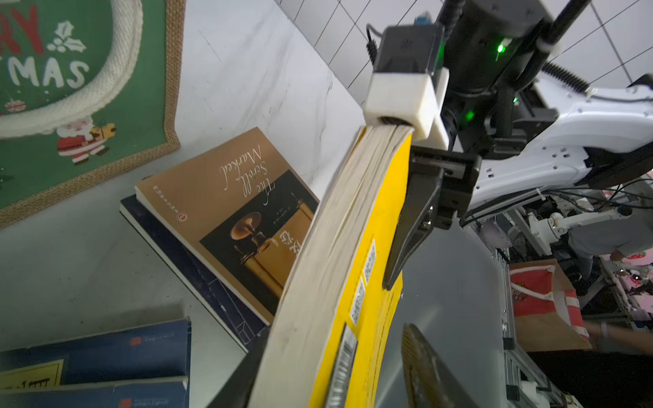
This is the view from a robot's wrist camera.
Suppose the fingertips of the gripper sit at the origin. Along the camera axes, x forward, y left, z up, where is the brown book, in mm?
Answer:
(140, 111, 57)
